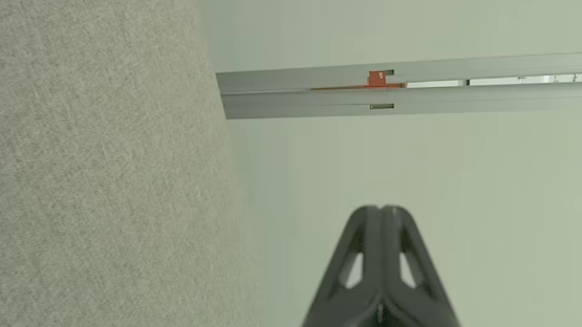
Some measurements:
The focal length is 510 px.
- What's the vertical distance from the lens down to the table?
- 15 cm.
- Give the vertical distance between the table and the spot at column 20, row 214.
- 0 cm.
